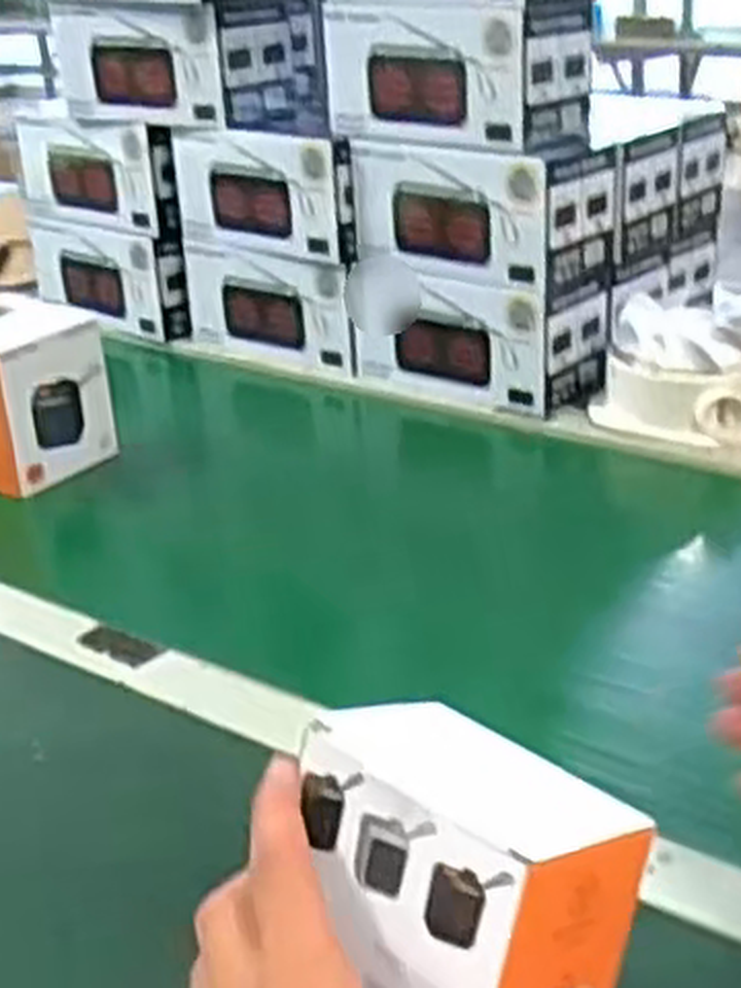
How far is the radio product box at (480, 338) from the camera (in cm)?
104.7
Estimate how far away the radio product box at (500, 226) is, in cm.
101.0
